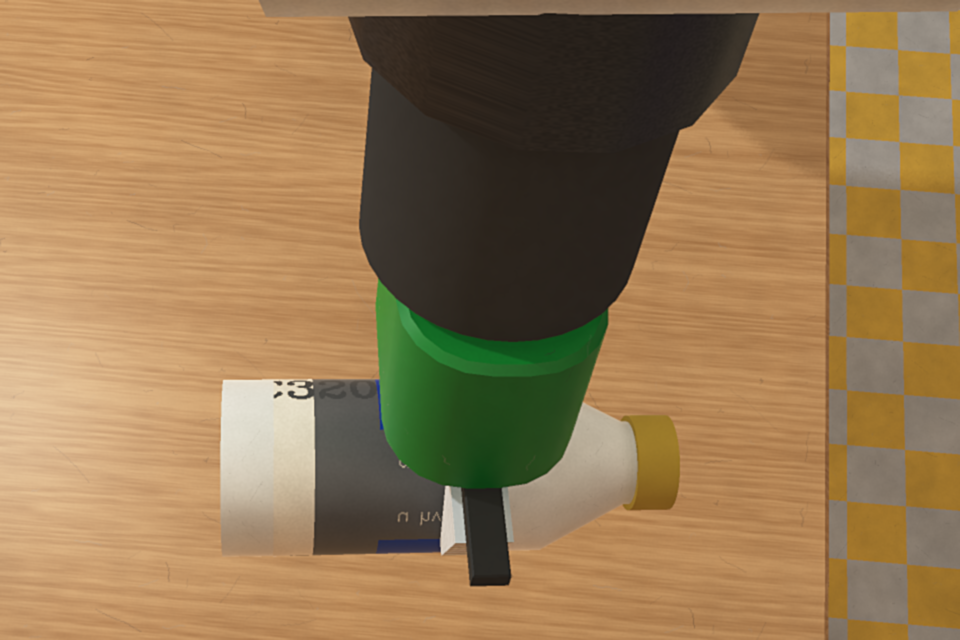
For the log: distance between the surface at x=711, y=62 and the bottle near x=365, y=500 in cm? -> 19.3
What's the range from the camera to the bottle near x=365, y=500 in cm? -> 40.8
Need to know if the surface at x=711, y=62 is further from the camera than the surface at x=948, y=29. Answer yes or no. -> No
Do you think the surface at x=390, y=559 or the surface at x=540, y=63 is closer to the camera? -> surface at x=540, y=63
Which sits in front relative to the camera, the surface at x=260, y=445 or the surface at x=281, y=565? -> surface at x=260, y=445
